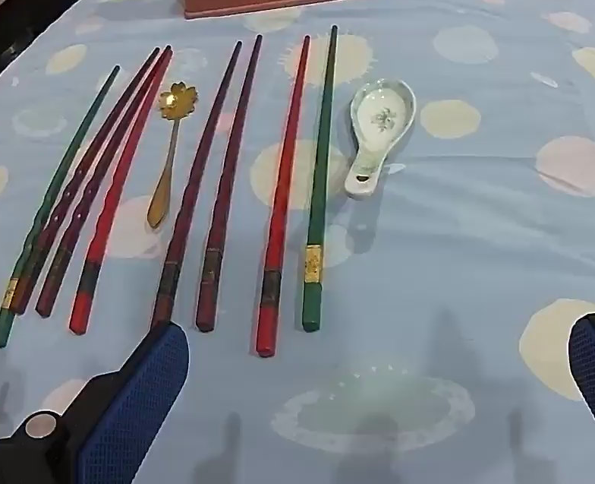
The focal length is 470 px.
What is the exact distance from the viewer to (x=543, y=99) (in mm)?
254

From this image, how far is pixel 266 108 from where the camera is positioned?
288mm

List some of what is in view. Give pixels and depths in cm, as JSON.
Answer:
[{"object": "blue tablecloth", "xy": [530, 215], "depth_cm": 20.8}, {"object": "gold flower spoon", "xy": [170, 147], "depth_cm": 28.2}, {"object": "white ceramic spoon", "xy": [379, 131], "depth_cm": 25.8}]

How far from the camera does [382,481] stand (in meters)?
0.155

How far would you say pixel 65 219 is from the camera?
261 millimetres

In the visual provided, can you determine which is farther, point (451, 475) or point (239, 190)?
point (239, 190)

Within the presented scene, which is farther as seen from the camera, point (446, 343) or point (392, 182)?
point (392, 182)

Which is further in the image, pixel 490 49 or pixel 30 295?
pixel 490 49

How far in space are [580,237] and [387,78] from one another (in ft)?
0.522

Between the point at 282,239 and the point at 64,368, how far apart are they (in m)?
0.127

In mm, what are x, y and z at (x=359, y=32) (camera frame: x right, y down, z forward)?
(43, -156, 325)

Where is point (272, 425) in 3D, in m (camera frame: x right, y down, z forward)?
(-0.012, 0.072, 0.175)

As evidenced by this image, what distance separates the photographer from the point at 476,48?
0.293 meters

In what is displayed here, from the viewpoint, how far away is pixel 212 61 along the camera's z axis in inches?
13.12

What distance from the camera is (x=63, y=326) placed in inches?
8.54

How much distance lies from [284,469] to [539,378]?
0.105 m

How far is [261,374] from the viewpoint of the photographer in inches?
7.43

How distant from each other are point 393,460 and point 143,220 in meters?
0.174
